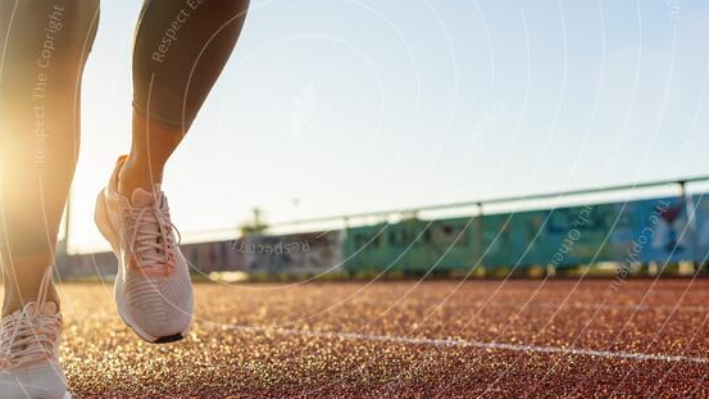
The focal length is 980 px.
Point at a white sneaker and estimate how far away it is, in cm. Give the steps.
Position in the image: (146, 262)
Opposite edges: (117, 162), (171, 340)
Apparent size = sqrt((171 - 117)^2 + (340 - 162)^2) = 186 px
Actual size: about 23.2 cm
Distance from the camera = focal length * actual size / apparent size = 980 * 23.2 / 186 = 122.2 cm
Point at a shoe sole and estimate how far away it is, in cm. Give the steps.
Position in the image: (119, 276)
Opposite edges: (95, 199), (151, 343)
Apparent size = sqrt((151 - 95)^2 + (343 - 199)^2) = 155 px
Actual size: about 20.7 cm
Distance from the camera = focal length * actual size / apparent size = 980 * 20.7 / 155 = 130.9 cm
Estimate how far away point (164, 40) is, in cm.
119.8
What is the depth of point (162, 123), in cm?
121.3
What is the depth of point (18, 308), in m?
1.06
